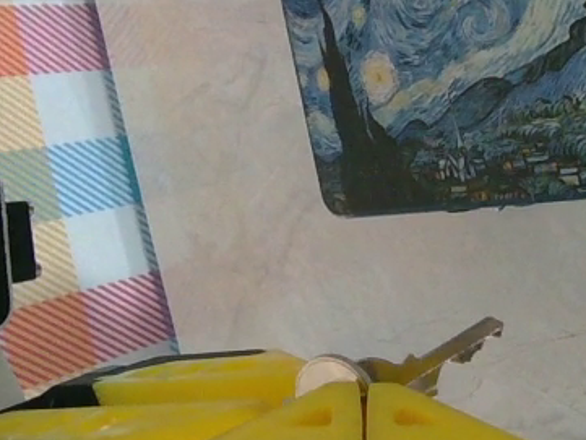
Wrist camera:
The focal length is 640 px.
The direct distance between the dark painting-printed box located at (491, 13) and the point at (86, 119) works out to 677 millimeters.
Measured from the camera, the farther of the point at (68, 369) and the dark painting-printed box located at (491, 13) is the point at (68, 369).
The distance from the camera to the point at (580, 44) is 191 millimeters.
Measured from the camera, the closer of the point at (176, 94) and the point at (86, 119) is the point at (176, 94).
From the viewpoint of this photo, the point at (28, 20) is 787 millimeters away.
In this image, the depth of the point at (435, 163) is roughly 256 millimeters.
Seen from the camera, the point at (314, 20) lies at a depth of 301 millimeters.
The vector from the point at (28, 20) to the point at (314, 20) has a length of 605 millimeters.
